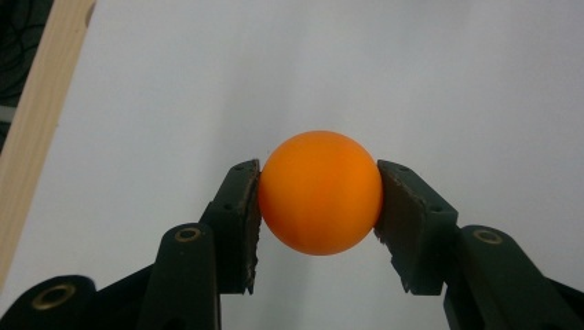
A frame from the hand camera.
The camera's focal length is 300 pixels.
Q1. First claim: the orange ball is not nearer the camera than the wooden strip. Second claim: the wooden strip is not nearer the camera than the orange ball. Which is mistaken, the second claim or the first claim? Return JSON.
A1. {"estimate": "the first claim"}

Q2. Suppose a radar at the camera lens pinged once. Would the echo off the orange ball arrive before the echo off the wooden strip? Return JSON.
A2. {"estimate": "yes"}

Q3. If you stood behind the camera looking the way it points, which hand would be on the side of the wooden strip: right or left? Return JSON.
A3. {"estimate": "left"}

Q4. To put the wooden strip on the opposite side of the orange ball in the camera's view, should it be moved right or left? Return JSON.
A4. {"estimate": "right"}

